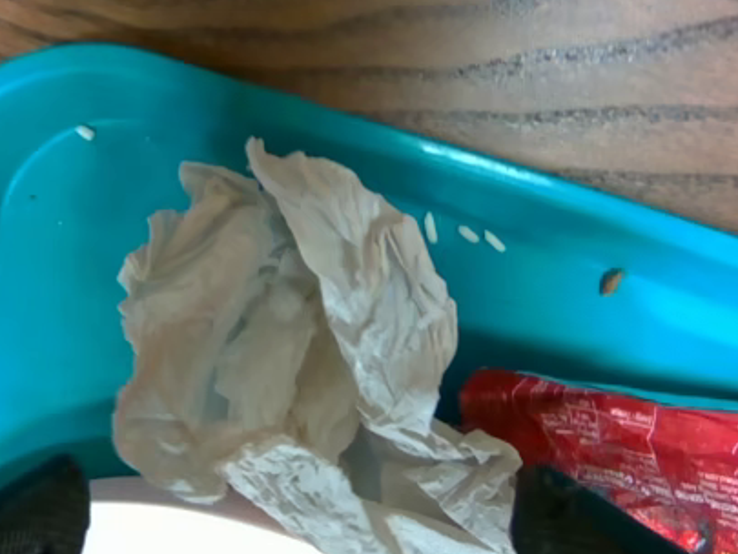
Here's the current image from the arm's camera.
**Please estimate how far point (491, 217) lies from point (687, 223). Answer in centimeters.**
4 centimeters

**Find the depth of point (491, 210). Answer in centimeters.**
13 centimeters

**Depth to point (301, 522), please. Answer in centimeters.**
11 centimeters

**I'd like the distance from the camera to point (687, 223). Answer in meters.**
0.12 meters

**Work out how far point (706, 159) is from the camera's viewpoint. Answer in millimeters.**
132 millimeters

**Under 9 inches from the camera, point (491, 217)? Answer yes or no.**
Yes

